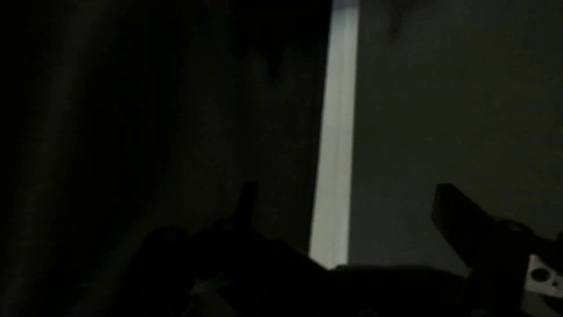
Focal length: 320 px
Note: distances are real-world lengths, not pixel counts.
Point (224,285) and point (548,283) sit about 0.114 m from each other.
Point (548,283) has a depth from the camera of 0.113 m.
Seen from the camera, point (224,285) lies at a depth of 0.115 m.
From the lens, point (548,283) is about 0.113 m away.
